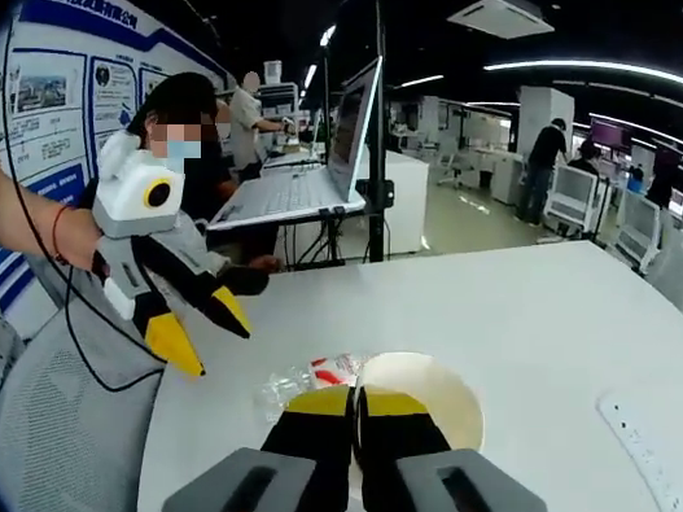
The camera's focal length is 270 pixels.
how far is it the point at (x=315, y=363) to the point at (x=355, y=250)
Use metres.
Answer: 1.8m.
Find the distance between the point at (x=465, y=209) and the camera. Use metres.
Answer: 3.2m.
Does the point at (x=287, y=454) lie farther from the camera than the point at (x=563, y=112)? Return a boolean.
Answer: False
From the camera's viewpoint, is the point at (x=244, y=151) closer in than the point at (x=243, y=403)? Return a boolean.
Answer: False
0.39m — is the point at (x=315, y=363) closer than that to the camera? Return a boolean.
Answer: True
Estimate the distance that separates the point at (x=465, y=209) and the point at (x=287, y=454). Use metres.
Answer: 3.6m.
